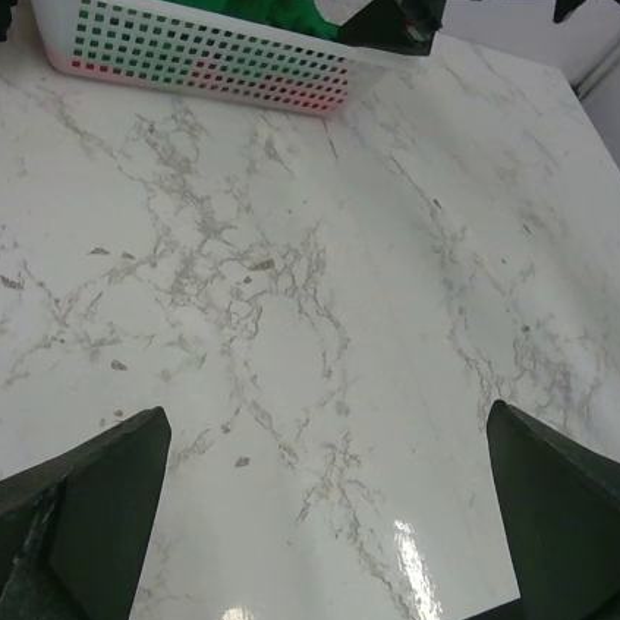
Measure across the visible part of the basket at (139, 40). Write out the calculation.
Actual size ≈ 28.3 cm
Edges: (39, 24), (376, 80)
Size in the image = sqrt((376 - 39)^2 + (80 - 24)^2) = 342 px
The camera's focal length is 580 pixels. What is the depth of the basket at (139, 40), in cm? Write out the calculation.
Depth = focal length * actual size / size in the image = 580 * 28.3 / 342 = 48.0 cm
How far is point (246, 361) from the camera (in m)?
0.425
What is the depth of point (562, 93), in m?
0.895
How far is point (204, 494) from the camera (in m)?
0.367
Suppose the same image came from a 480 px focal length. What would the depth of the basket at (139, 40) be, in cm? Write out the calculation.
Depth = focal length * actual size / size in the image = 480 * 28.3 / 342 = 39.7 cm
